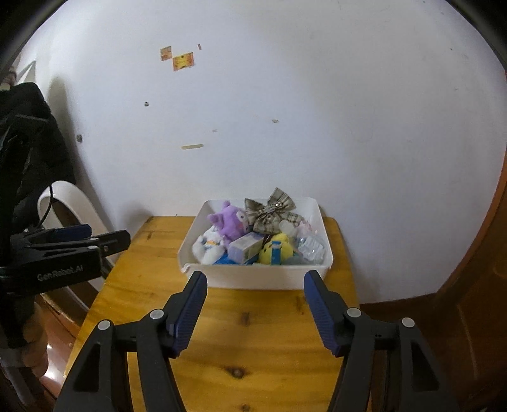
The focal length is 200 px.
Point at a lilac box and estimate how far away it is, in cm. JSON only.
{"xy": [246, 248], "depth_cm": 39.7}
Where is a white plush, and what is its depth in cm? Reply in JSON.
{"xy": [207, 246], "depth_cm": 45.4}
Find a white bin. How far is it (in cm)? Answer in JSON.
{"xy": [253, 279], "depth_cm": 38.9}
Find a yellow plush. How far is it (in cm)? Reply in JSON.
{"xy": [279, 250], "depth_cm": 40.6}
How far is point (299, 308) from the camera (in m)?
0.366
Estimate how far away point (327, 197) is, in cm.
54.2
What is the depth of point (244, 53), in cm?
34.5
